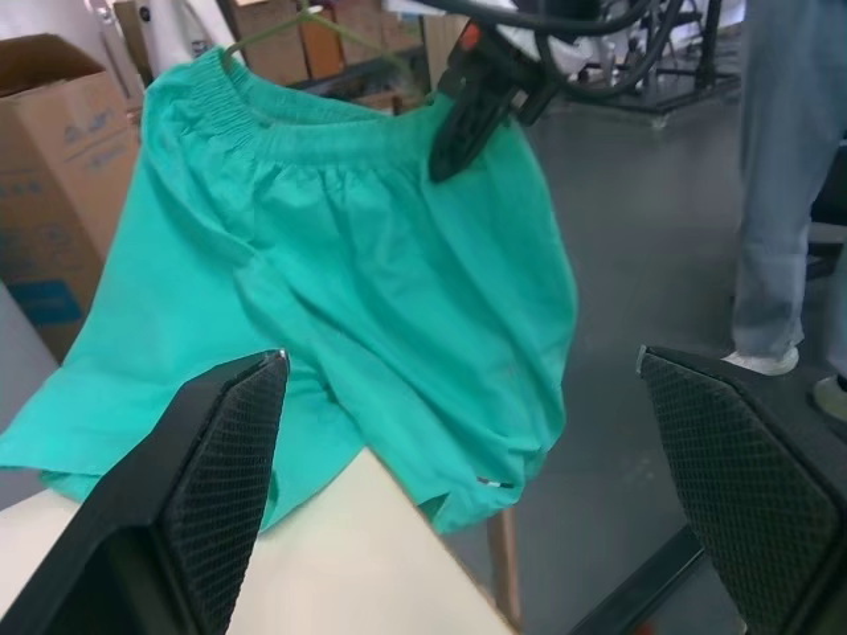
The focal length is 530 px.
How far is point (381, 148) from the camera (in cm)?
35.4
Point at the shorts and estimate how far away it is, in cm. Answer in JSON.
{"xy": [359, 290], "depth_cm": 38.3}
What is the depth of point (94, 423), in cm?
33.0
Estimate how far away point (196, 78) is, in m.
0.361
